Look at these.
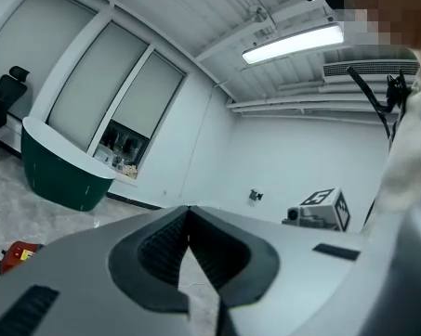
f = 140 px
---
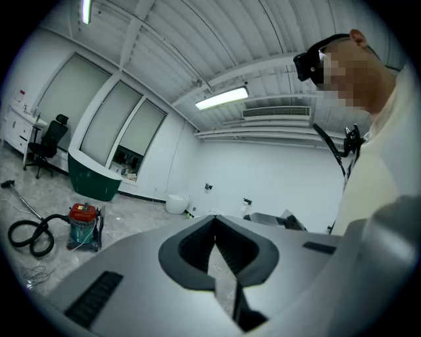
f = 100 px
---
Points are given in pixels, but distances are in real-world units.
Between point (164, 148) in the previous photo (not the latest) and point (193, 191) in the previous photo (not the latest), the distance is one hundred eight centimetres.
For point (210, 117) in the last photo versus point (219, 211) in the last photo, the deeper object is point (210, 117) in the last photo.
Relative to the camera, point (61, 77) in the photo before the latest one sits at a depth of ninety-six centimetres.
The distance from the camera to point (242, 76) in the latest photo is one hundred twenty-seven centimetres.
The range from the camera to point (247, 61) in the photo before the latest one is one hundred fifty-one centimetres.
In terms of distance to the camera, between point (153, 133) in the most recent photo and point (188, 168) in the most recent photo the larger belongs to point (188, 168) in the most recent photo.
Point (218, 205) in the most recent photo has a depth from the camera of two hundred thirty-two centimetres.
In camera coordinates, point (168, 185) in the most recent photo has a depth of two hundred ninety-one centimetres.
